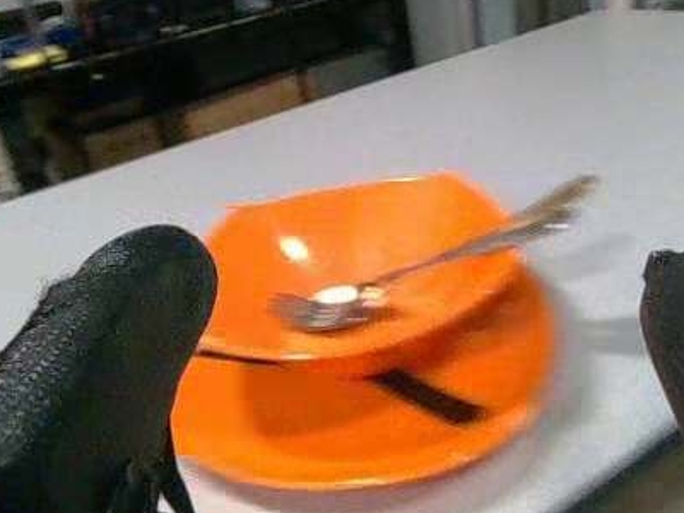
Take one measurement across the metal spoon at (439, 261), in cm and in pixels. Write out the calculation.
Real size ≈ 16.6 cm
Endpoints: (286, 322), (573, 210)
Apparent size = √((573 − 286)² + (322 − 210)²) = 308 px
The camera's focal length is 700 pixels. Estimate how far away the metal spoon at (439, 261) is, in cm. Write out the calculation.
Distance from the camera = focal length × real size / apparent size = 700 × 16.6 / 308 = 37.7 cm
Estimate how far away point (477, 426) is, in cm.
30.5
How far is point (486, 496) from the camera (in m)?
0.280
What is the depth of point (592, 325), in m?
0.369
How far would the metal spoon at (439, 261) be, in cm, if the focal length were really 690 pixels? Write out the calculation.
Distance from the camera = focal length × real size / apparent size = 690 × 16.6 / 308 = 37.2 cm
